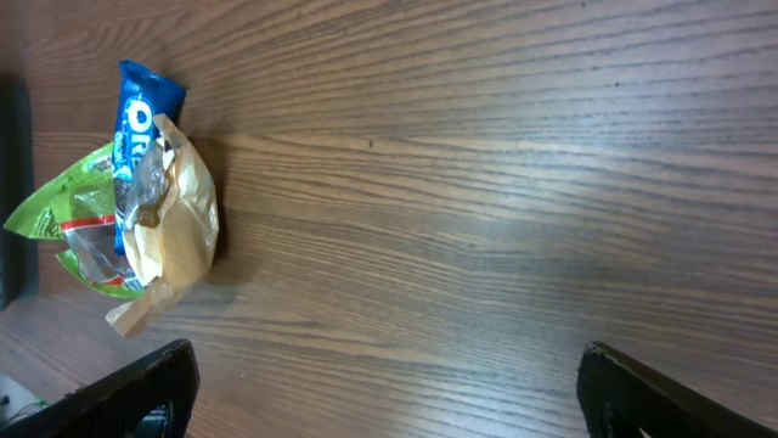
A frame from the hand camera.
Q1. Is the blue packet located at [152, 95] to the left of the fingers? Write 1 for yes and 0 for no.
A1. 1

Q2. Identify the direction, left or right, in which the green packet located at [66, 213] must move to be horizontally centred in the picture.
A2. Right

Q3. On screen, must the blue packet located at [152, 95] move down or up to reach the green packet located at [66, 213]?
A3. Down

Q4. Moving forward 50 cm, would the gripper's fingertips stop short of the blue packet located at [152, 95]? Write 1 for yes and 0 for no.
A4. 0

